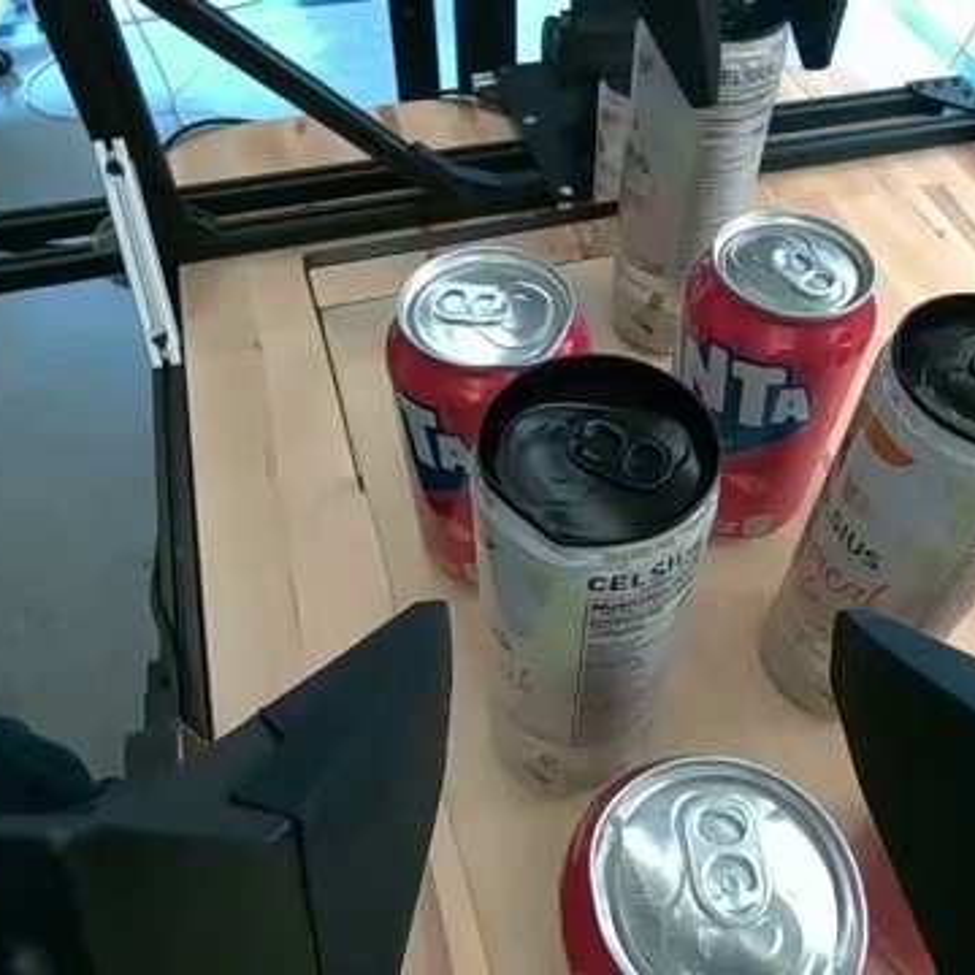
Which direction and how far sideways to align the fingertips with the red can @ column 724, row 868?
1.7 centimeters to the right.
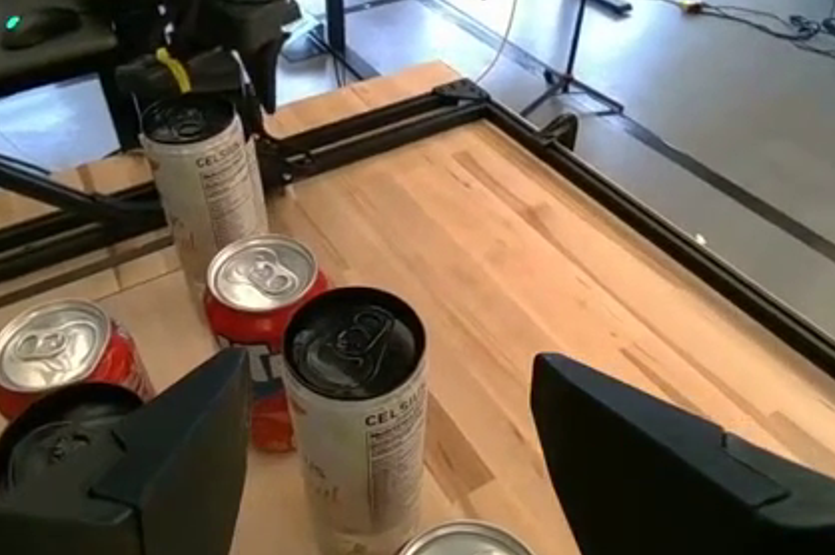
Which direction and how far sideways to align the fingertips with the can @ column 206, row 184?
9.1 centimeters to the left.
